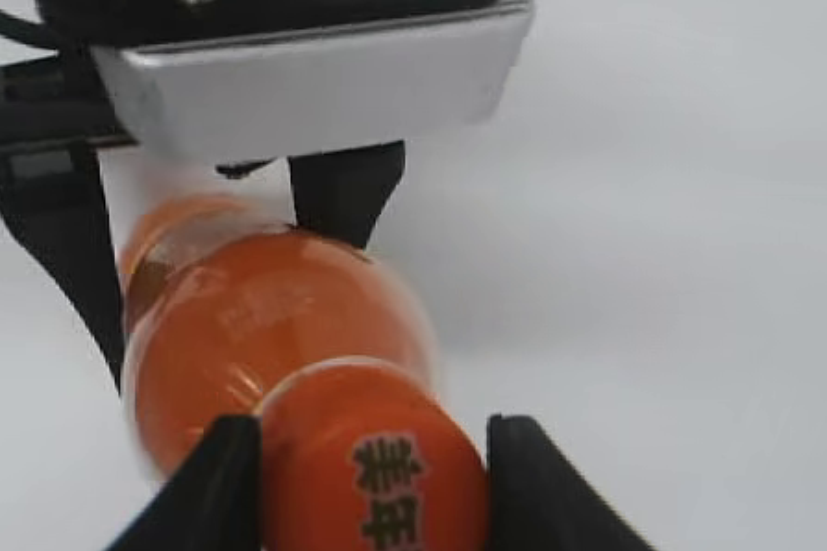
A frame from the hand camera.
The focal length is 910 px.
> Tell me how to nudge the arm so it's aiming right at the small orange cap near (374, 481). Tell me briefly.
Shift 0.0 centimetres to the left and 1.0 centimetres up.
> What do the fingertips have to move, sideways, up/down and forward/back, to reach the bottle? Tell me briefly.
Approximately 1.8 centimetres to the left, 0.8 centimetres up and 3.6 centimetres forward.
